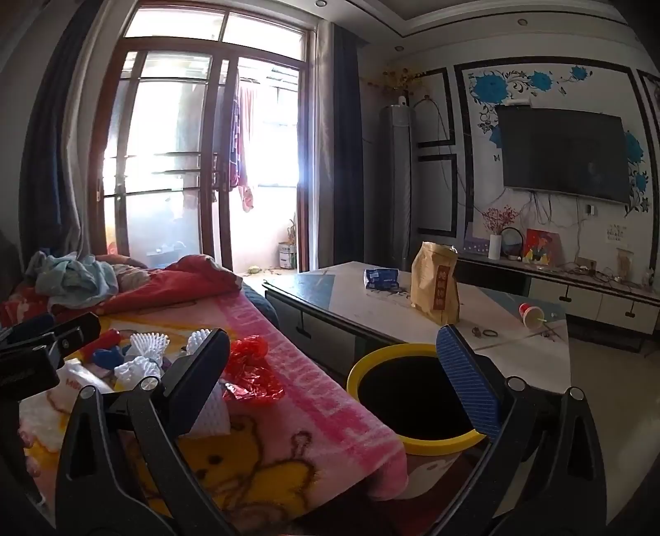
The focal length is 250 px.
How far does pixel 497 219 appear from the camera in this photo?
5.902 feet

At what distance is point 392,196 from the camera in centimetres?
226.8

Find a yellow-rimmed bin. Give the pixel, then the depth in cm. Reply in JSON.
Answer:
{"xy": [437, 444], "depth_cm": 24.1}

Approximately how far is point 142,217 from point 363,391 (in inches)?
67.63

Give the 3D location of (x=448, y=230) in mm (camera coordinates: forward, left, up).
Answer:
(2270, -1150, 314)

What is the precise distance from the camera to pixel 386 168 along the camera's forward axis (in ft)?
7.365

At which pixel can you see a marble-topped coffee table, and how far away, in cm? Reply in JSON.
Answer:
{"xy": [371, 313], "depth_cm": 87.1}

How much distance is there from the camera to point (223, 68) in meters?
1.471

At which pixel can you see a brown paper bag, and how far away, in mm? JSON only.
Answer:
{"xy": [434, 289], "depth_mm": 751}

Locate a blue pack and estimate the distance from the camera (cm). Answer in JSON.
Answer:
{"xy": [381, 277], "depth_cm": 114.5}

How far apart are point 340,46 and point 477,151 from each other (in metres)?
1.628

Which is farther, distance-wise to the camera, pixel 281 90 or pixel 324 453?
pixel 281 90

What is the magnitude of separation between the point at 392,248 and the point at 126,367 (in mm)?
2337

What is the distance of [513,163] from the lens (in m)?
1.599

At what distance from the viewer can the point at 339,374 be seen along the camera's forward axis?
3.053 feet

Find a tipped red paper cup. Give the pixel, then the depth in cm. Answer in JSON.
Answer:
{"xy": [531, 315], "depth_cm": 63.6}

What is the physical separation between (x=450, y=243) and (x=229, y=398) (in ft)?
7.968

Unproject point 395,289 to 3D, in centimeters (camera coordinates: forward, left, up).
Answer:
(111.9, -29.5, -12.2)

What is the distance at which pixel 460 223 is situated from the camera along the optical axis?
2.171 meters

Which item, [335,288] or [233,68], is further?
[233,68]

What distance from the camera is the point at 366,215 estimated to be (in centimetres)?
236.1

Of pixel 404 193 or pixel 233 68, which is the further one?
pixel 404 193
